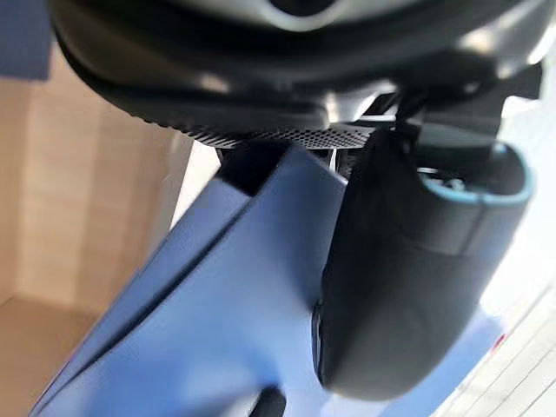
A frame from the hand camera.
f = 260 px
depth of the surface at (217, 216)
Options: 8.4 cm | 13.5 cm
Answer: 8.4 cm
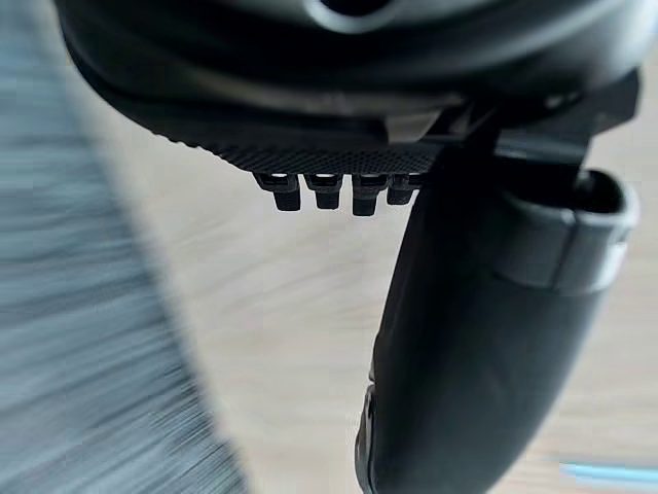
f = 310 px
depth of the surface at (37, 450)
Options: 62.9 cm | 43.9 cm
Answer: 43.9 cm
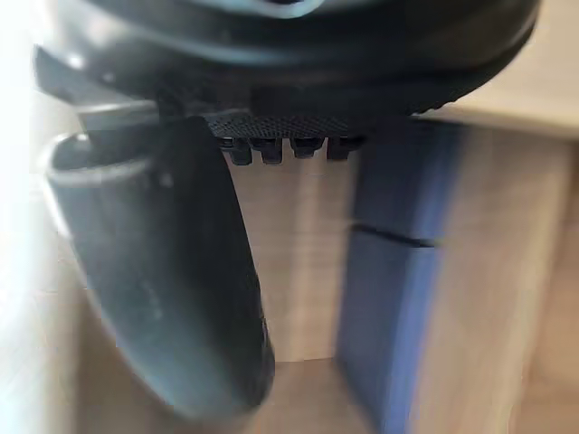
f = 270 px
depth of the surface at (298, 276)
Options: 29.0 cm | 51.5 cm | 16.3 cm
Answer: 51.5 cm
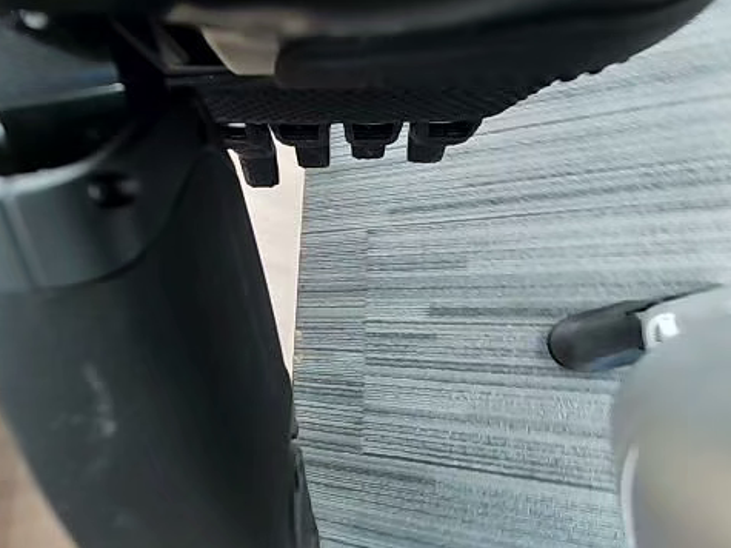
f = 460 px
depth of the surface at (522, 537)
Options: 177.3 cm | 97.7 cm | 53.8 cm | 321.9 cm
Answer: 53.8 cm
